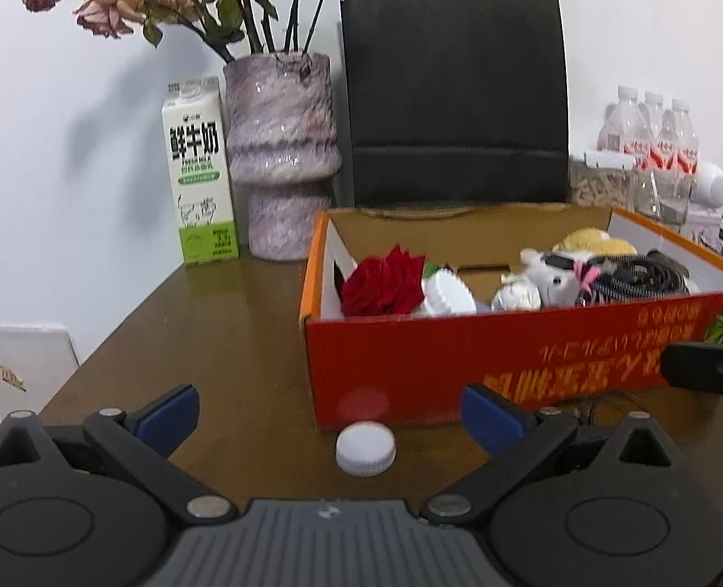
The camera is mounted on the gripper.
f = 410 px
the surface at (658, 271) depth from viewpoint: 9.4 inches
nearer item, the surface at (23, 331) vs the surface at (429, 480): the surface at (429, 480)
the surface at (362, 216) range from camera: 15.3 inches
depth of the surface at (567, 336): 7.5 inches
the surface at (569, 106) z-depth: 19.7 inches
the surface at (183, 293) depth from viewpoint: 15.9 inches
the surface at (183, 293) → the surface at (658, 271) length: 17.1 inches
